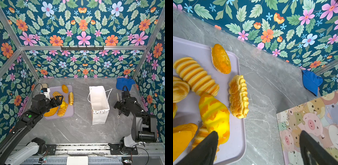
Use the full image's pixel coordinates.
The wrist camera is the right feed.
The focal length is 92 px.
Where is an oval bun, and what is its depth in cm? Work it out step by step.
Position in the image: (221, 59)
Opposite edges: (214, 44), (226, 74)
Apparent size = sqrt((226 - 214)^2 + (74 - 44)^2) = 32 px
Real size: about 10.9 cm
Depth = focal length * real size / apparent size = 92 * 10.9 / 32 = 31.3 cm
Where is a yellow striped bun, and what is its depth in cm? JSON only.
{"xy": [214, 114], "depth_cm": 21.9}
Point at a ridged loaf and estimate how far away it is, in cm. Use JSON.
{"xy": [197, 76], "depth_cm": 27.2}
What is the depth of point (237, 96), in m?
0.307
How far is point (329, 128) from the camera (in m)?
0.235
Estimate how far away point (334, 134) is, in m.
0.226
